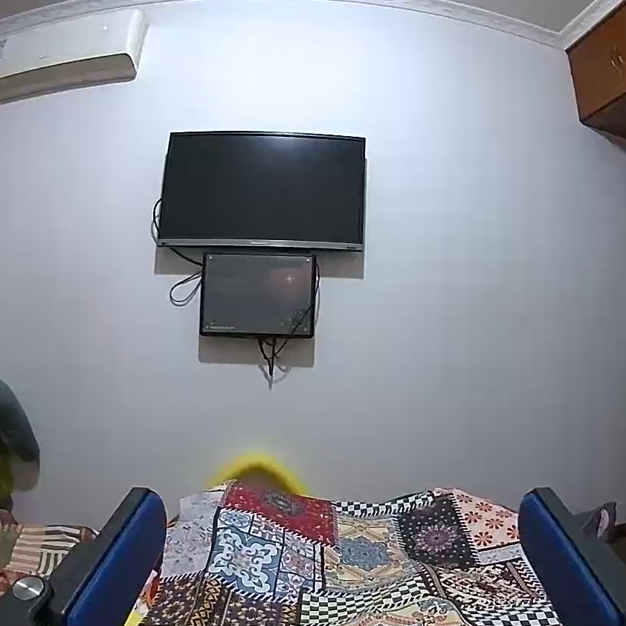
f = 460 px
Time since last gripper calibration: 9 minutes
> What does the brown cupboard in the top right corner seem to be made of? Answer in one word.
Wood
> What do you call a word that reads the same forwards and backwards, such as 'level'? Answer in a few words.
It's called a palindrome.
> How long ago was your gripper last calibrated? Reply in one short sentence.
It was last calibrated 9 minutes ago.
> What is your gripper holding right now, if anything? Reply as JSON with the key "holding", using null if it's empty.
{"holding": null}
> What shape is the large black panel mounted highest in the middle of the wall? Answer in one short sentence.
It is a wide rectangle.
> Before I do anything, I need to know how wide the small screen located at (259,294) is. Answer in meters.
0.40 m.
> Which one is more in the foreground, the TV located at (262,192) or the patchwork bedspread located at (379,601)?
The patchwork bedspread.
